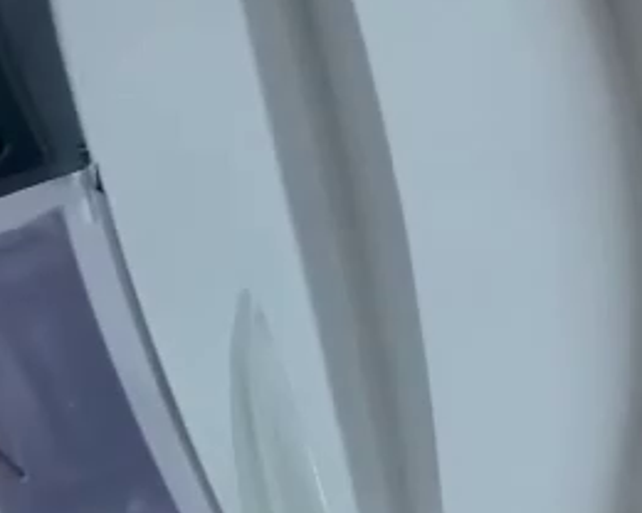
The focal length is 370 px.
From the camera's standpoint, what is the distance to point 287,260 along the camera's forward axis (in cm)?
80.4

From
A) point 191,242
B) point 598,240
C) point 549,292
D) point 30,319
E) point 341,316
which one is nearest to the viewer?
point 30,319

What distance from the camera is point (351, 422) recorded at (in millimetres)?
845

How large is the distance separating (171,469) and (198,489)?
0.03 metres

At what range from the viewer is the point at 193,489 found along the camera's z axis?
0.23m

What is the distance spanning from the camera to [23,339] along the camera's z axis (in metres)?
0.40

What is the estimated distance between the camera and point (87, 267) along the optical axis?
0.22 m

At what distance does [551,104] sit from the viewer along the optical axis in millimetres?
1095

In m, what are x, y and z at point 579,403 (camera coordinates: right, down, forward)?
(0.958, 0.477, 1.130)

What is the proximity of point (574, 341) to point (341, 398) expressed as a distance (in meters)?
0.85

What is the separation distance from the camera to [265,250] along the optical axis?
782 millimetres

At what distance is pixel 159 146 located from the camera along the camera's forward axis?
0.70 m

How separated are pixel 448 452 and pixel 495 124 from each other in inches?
32.65

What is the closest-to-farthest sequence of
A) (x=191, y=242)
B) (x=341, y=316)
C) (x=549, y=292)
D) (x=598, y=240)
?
(x=191, y=242)
(x=341, y=316)
(x=549, y=292)
(x=598, y=240)

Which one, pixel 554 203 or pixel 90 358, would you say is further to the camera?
pixel 554 203

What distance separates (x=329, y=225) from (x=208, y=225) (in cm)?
26.9

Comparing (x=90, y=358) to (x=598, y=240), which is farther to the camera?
(x=598, y=240)

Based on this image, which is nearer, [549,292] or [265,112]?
[265,112]

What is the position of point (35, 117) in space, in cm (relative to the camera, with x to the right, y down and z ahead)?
(-13.2, -7.5, 15.9)

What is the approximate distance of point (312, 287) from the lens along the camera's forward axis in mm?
826

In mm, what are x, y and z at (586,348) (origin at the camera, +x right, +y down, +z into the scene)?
(956, 274, 1151)

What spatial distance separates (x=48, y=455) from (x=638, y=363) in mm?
2249

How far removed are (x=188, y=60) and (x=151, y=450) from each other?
760mm
